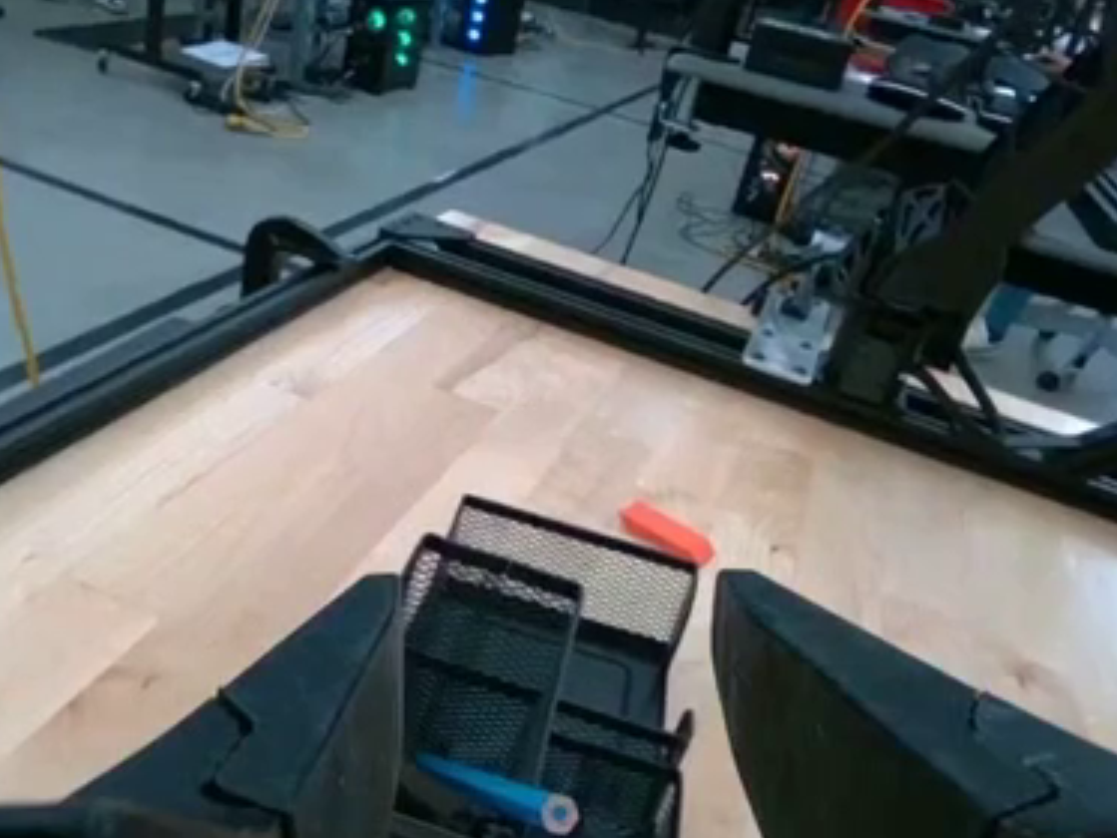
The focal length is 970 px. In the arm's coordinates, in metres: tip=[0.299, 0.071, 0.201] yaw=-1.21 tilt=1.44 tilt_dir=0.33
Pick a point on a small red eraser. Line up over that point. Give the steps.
Small red eraser: at (639, 513)
Going straight down, the gripper lands: below the picture
Error right in the picture ≈ 0.123 m
Error up in the picture ≈ 0.352 m
Picture right, in the arm's axes = (cos(yaw), sin(yaw)) = (cos(-1.21), sin(-1.21)) = (0.353, -0.936)
Picture up, in the arm's axes = (-sin(yaw), cos(yaw)) = (0.936, 0.353)
Move = error right × picture right + error up × picture up = 0.123 × (0.353, -0.936) + 0.352 × (0.936, 0.353) = (0.373, 0.009) m
Target = tip + move = (0.299, 0.071) + (0.373, 0.009) = (0.672, 0.080) m
Length of the move = √(0.373² + 0.009²) = 0.373 m
Already lined up (within 0.02 m)? 0.373 ≥ 0.02, so no
